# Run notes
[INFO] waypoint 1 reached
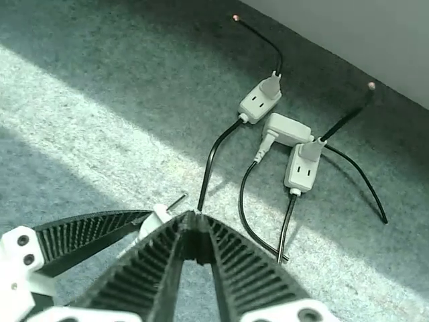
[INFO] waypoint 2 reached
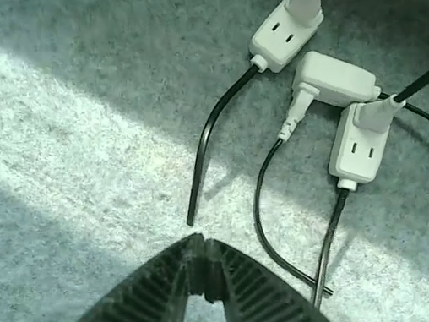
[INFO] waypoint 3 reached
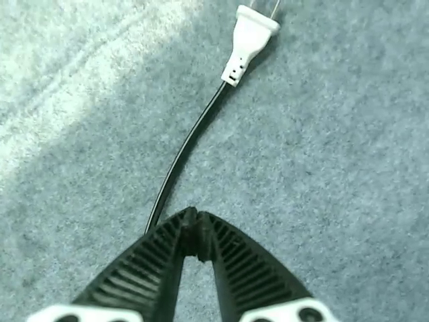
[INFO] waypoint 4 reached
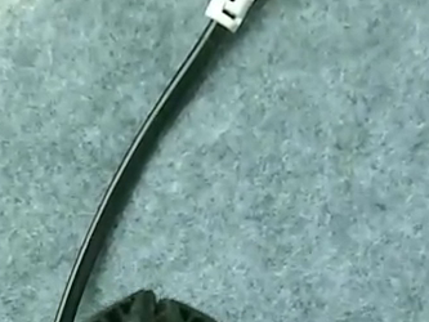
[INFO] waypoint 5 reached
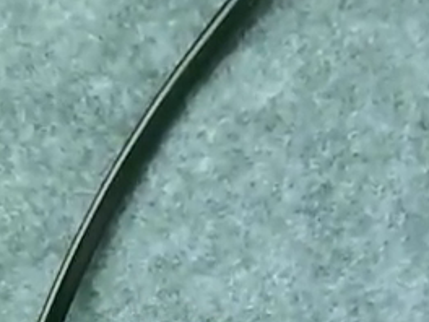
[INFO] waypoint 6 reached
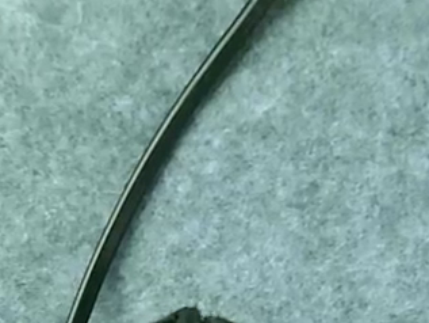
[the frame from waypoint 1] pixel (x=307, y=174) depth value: 13.0 inches
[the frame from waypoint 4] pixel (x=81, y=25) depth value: 6.6 inches
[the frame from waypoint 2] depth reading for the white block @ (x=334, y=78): 9.4 inches
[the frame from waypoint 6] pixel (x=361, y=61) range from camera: 6.4 inches
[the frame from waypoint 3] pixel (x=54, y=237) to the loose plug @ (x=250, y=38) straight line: 6.3 inches
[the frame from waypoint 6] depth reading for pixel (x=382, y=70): 6.4 inches
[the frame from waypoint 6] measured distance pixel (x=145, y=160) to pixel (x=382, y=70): 2.6 inches
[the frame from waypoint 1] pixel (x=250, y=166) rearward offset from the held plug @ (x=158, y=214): 6.0 inches
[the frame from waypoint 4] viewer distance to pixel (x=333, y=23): 6.7 inches
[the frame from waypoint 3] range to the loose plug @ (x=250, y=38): 6.4 inches
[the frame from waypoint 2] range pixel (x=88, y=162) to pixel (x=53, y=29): 3.6 inches
